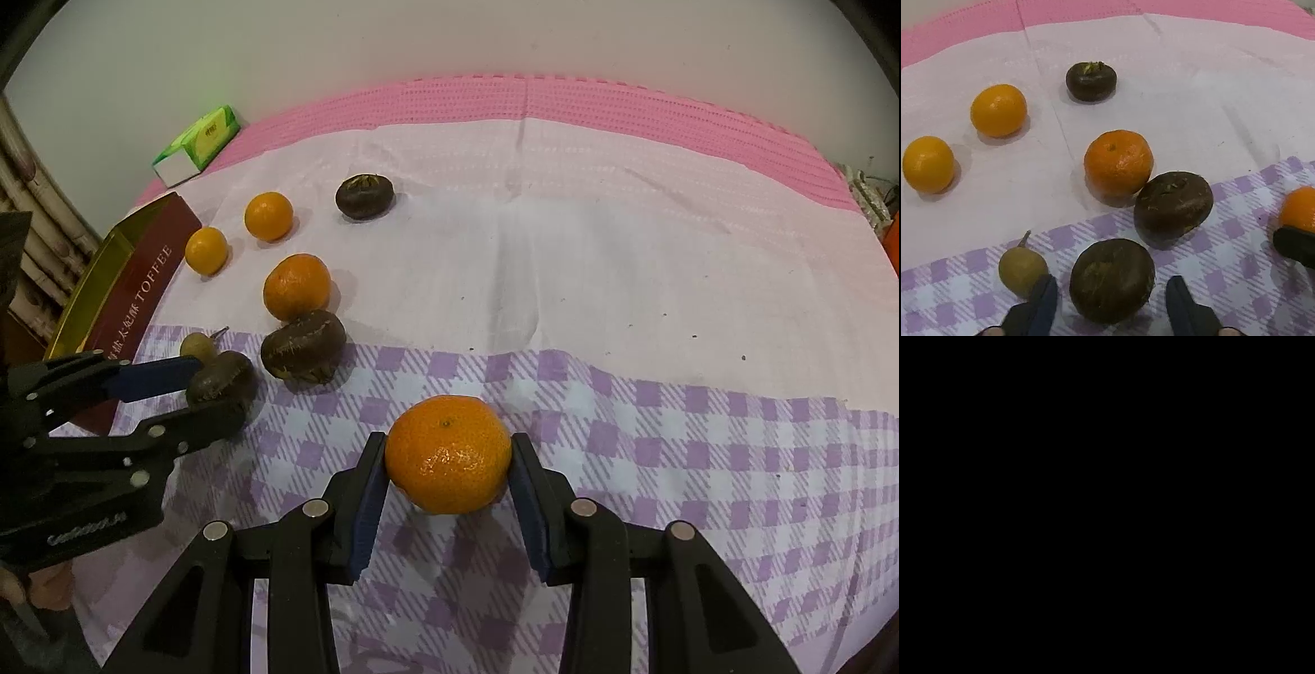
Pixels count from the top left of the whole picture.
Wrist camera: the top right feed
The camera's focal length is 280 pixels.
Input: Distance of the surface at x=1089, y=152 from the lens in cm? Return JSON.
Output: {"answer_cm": 15.1}
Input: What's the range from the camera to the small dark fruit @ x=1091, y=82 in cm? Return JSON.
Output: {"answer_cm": 19.5}
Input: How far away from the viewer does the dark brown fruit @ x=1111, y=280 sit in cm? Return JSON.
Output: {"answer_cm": 10.7}
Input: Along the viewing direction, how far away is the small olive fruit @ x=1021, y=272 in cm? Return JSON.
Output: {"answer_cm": 11.5}
